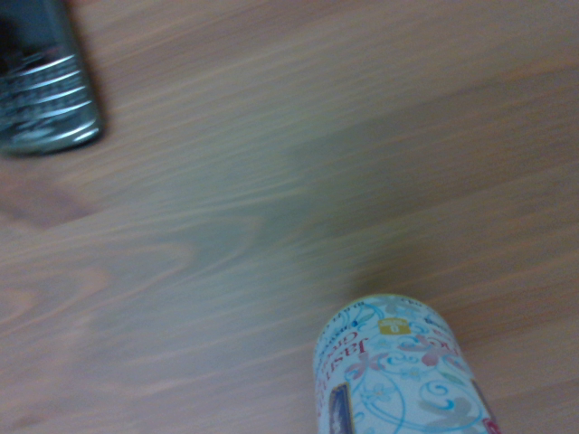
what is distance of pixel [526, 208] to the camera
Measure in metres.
approximately 0.254 metres

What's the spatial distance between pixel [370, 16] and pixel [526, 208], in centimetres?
approximately 11.3 centimetres

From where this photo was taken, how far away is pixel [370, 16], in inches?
approximately 9.9 inches

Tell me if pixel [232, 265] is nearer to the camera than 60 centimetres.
yep

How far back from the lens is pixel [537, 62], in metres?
approximately 0.249 metres

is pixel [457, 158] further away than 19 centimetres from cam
yep

